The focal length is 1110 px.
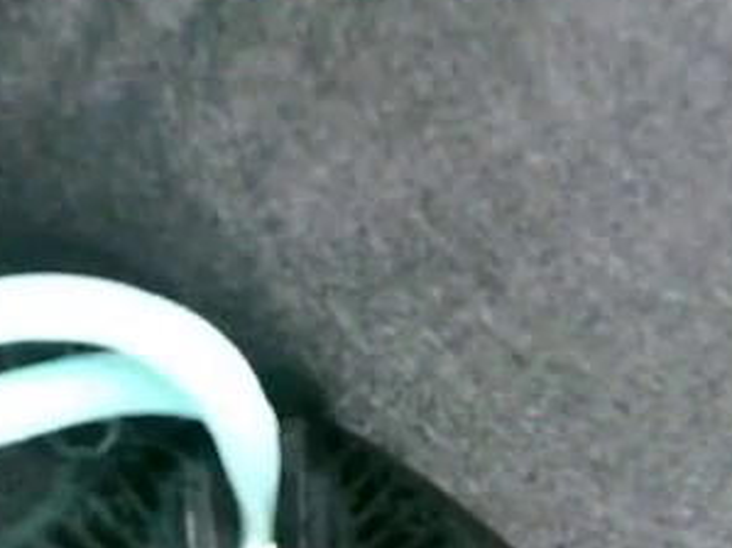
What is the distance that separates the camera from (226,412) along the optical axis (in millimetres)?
126

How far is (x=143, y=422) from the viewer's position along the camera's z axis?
13.4 cm

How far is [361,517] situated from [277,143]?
42 millimetres

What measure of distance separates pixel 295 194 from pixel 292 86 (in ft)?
0.044

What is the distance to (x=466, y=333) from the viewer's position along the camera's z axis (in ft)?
0.455

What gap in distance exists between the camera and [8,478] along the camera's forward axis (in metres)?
0.141

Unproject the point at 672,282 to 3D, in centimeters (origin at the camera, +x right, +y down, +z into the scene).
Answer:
(3.6, 0.1, 13.5)

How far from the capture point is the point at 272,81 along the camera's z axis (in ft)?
0.397

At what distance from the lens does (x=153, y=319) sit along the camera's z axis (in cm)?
12.6

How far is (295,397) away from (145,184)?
0.115 ft

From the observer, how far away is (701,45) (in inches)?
4.75

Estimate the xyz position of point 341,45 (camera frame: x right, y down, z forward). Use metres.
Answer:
(-0.003, -0.025, 0.120)

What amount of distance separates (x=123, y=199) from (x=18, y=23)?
23 mm

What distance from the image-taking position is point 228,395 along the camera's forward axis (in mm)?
126

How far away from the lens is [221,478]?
0.130 meters

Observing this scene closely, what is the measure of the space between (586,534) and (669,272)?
1.63 inches

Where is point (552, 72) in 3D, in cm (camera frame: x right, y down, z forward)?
(2.0, -2.2, 12.2)
